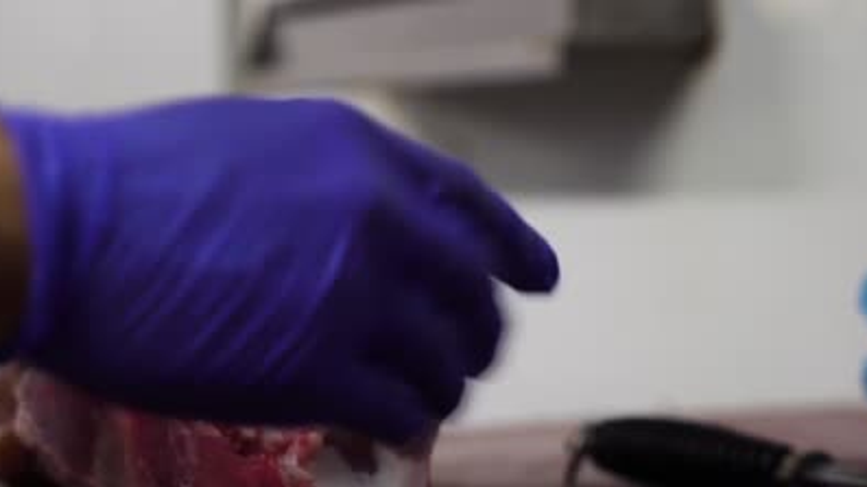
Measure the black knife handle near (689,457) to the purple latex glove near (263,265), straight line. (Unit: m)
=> 0.417
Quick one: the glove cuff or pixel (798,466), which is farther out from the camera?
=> pixel (798,466)
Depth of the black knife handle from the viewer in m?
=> 1.057
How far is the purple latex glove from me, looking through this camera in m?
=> 0.690
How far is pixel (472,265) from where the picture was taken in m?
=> 0.738
